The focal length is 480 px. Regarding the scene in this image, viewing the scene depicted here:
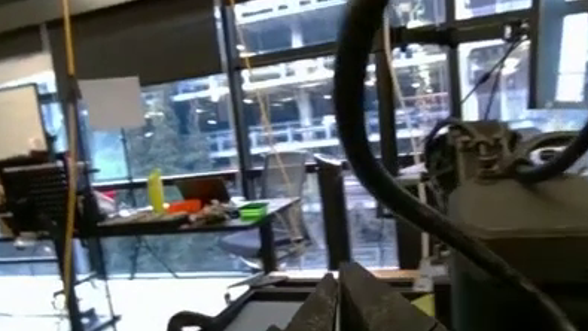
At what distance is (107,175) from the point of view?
3727mm

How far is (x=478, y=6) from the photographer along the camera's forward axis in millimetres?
3070

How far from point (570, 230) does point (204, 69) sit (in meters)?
3.476

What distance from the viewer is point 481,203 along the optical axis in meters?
0.199

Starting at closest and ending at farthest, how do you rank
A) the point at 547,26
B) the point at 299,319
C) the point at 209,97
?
the point at 299,319, the point at 547,26, the point at 209,97

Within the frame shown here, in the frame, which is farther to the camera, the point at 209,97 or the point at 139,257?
the point at 139,257

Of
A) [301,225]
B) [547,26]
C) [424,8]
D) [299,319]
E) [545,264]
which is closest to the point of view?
[299,319]

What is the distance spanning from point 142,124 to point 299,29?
4.198ft

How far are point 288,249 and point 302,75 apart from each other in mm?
1226

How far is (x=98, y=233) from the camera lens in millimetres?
2294

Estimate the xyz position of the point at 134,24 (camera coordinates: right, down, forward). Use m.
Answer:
(-1.170, -1.025, 3.596)

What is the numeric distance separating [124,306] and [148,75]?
66.83 inches

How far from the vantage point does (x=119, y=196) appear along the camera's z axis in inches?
142.64

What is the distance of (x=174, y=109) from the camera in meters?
3.583

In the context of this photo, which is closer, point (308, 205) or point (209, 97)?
point (308, 205)

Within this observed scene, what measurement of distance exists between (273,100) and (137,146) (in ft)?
3.667

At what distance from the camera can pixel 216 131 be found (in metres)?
3.521

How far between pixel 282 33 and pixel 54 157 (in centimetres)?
170.9

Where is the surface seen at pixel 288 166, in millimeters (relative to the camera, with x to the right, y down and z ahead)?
(-43, 10, 3298)

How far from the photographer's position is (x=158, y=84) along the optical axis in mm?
3588

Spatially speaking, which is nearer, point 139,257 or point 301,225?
point 301,225

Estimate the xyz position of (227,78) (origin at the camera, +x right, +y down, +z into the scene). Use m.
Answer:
(-0.476, -0.609, 3.461)

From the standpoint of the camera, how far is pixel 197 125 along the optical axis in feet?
11.656
